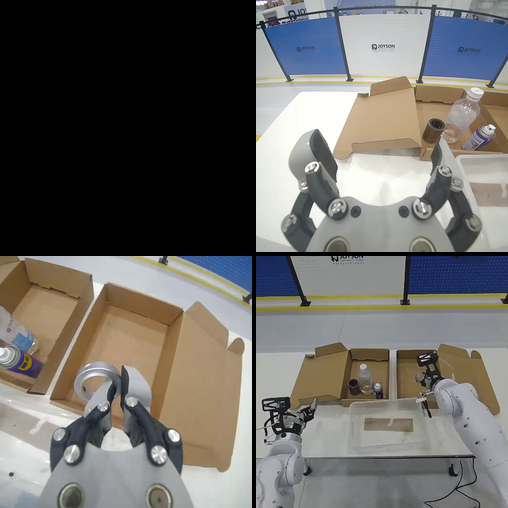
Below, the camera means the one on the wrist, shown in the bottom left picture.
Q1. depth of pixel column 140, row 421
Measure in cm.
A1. Approximately 7.8 centimeters.

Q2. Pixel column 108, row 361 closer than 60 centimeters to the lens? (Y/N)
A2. Y

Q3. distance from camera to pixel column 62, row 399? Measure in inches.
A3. The camera is 9.8 inches from pixel column 62, row 399.

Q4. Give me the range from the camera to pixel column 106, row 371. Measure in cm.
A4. It's about 11.2 centimeters away.

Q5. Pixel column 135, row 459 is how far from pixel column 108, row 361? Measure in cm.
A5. Around 26.3 centimeters.

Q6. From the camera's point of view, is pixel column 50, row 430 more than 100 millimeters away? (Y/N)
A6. Y

